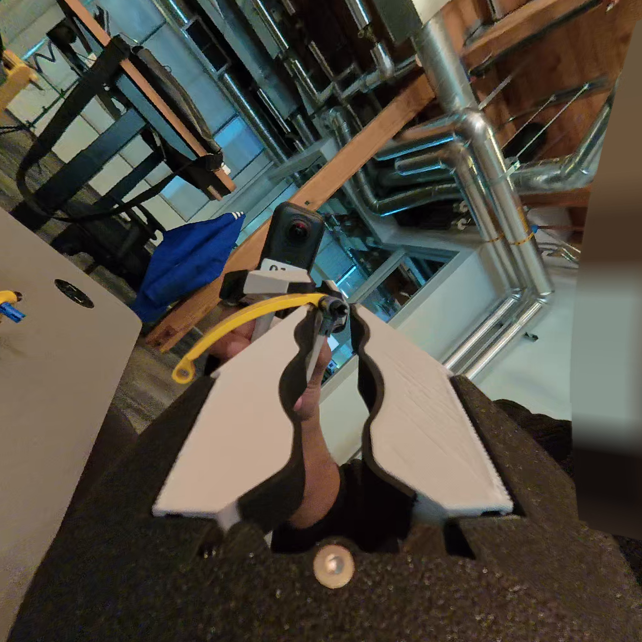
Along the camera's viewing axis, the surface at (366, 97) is 3.7 m out.
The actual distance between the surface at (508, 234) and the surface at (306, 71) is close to 3.0 m.
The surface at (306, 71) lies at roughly 4.1 m from the camera.
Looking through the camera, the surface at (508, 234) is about 2.6 m away.
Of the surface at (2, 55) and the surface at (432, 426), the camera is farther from the surface at (2, 55).
